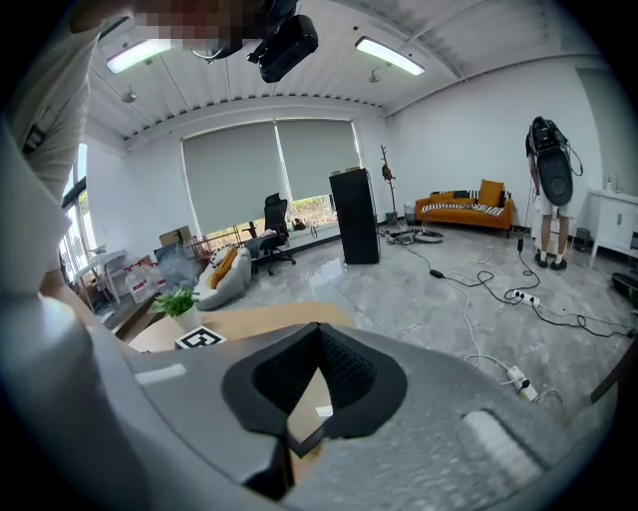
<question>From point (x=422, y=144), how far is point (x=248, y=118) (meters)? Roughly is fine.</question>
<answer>3.4</answer>
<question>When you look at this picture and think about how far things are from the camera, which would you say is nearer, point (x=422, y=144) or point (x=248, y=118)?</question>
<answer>point (x=248, y=118)</answer>
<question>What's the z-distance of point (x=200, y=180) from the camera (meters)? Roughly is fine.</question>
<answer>2.0</answer>
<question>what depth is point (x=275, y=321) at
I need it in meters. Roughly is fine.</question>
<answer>0.5</answer>
